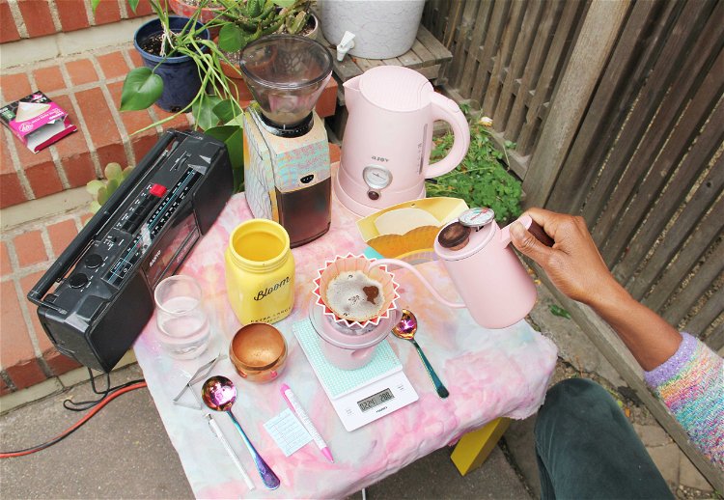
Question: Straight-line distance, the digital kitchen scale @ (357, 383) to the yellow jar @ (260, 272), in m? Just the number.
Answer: 0.209

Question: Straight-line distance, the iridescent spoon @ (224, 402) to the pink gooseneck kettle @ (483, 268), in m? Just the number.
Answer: 0.398

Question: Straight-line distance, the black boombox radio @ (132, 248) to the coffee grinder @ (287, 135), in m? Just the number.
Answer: 0.268

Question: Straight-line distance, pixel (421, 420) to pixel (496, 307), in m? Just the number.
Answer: 0.191

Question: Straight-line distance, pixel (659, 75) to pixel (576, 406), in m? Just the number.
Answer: 0.659

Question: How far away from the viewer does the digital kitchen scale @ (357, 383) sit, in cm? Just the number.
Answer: 117.1

